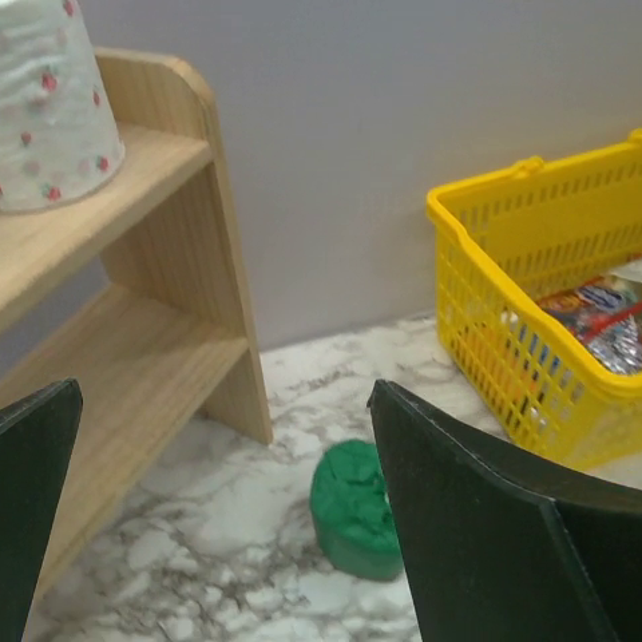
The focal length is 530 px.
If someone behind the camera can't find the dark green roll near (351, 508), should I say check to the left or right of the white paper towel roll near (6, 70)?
right
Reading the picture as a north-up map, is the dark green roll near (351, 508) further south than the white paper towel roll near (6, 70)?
yes
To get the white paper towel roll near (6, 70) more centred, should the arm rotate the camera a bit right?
no
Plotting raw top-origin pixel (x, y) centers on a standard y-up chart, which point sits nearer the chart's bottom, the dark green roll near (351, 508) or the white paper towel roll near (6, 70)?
the white paper towel roll
